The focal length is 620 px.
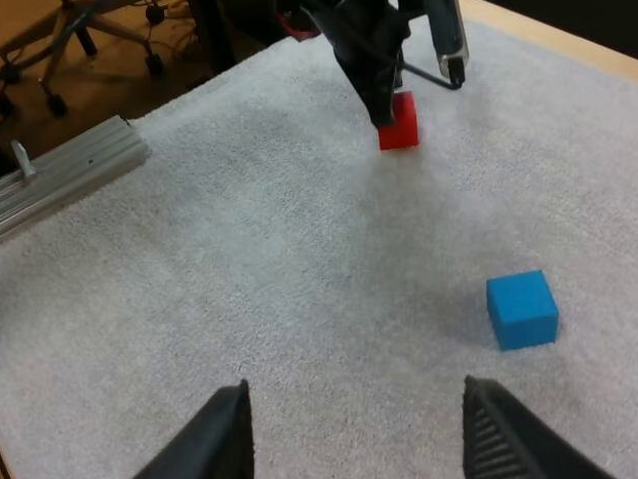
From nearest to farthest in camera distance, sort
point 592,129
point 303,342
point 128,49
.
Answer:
point 303,342 < point 592,129 < point 128,49

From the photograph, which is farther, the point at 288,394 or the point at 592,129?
the point at 592,129

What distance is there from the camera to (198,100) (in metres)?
0.765

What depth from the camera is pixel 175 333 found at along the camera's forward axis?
0.532 m

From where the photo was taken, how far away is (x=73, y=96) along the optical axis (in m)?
2.312

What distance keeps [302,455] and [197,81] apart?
1.980m

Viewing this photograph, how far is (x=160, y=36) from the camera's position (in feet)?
8.186

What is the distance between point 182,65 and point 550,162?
1.963 meters

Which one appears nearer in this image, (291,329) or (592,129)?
(291,329)

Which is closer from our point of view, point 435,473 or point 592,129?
point 435,473

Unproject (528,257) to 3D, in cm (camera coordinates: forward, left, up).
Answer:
(52.0, -17.4, -1.5)

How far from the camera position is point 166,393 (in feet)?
1.620

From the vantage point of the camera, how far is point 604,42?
2.313ft

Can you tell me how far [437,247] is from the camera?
54.5cm

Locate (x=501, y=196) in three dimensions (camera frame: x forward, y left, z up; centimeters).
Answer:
(57.2, -16.6, 3.9)

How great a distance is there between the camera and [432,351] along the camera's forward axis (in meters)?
0.477

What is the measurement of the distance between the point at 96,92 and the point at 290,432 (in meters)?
2.123

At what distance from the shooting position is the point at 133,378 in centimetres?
50.8

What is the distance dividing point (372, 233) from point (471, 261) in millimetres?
93

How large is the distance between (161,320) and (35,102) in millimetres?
2087

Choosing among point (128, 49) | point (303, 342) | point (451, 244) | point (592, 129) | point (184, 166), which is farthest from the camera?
point (128, 49)

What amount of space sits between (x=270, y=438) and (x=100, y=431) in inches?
5.33

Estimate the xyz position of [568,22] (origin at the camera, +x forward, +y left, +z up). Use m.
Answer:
(0.742, -0.293, 0.255)
